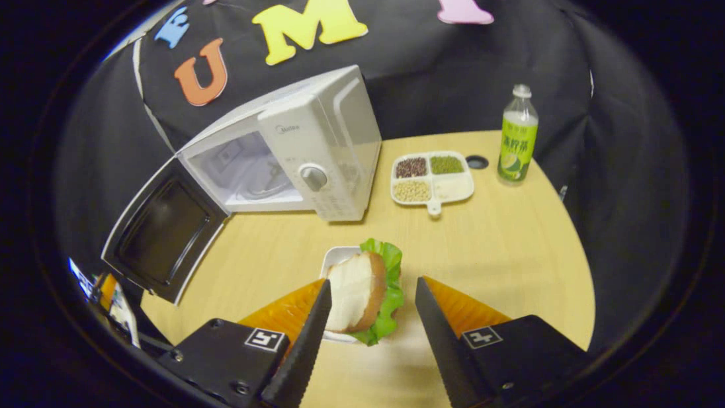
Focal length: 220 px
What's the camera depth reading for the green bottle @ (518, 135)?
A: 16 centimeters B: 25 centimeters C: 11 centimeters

B

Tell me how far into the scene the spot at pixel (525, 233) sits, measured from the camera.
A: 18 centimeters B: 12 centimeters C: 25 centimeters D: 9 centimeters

C

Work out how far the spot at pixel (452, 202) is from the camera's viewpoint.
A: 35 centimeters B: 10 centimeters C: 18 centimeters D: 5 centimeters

A

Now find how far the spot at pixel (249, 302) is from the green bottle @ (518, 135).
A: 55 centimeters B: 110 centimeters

A

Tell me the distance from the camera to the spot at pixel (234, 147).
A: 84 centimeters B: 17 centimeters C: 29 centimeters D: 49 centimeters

D

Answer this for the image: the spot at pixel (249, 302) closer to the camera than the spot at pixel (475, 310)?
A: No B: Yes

A

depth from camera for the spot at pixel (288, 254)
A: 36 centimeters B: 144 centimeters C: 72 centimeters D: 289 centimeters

A

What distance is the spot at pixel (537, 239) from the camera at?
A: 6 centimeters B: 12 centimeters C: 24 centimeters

C

